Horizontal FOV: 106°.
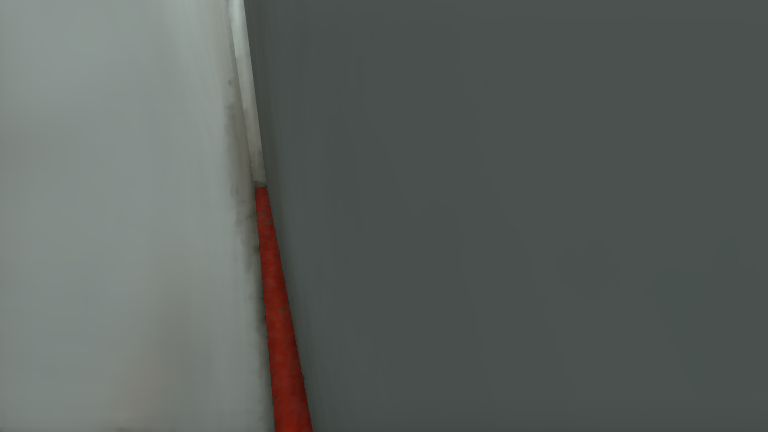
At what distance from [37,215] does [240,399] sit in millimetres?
317

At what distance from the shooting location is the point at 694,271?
1.58 inches

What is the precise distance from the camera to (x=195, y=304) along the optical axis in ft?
0.601

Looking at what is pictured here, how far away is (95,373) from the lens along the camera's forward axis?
78 mm

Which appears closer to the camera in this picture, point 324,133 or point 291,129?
point 324,133

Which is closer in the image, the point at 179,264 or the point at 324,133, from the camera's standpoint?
the point at 179,264

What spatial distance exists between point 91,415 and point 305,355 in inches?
29.47

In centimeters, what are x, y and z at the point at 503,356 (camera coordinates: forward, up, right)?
(7.7, -3.7, 3.2)

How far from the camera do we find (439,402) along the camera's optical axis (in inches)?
4.43

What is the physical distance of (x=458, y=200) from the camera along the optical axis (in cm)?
8.6

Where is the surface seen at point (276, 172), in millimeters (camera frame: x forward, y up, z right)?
(924, 138, -342)

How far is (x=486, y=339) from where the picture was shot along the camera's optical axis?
82 mm

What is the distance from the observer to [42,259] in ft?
0.213

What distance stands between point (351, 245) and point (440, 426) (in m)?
0.117

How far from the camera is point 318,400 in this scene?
22.45 inches

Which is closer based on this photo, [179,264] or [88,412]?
[88,412]

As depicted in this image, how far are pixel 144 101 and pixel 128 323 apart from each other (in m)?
0.106

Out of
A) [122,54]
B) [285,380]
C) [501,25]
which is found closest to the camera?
[501,25]

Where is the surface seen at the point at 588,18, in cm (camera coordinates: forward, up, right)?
(4.8, 3.3, 3.4)

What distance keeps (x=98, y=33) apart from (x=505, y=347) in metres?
0.170

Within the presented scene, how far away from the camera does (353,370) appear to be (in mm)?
246

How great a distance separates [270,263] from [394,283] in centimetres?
158.2

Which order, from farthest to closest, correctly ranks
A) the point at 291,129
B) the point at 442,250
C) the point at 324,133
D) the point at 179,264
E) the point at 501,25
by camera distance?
the point at 291,129
the point at 324,133
the point at 179,264
the point at 442,250
the point at 501,25
